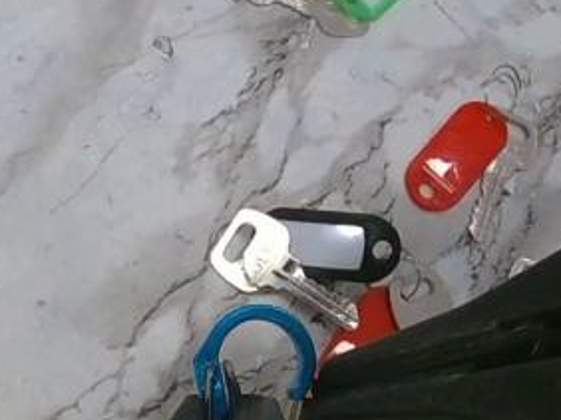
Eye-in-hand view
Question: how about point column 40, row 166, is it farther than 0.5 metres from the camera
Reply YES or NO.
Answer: NO

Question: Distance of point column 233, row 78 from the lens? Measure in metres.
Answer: Approximately 0.28 metres.

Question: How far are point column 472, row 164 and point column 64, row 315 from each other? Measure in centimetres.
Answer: Roughly 15 centimetres.

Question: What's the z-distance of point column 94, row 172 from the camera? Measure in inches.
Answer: Approximately 10 inches.

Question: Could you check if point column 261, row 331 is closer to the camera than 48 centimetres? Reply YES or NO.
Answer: YES

